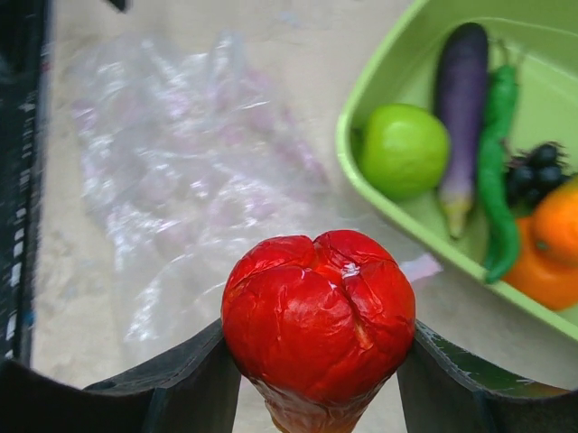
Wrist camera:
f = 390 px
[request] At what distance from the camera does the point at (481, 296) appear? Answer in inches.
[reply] 12.9in
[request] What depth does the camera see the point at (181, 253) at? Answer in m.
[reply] 0.363m
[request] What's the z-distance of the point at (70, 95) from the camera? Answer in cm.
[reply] 42.0cm
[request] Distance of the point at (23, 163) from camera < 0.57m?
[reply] yes
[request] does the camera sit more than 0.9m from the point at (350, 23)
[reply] no
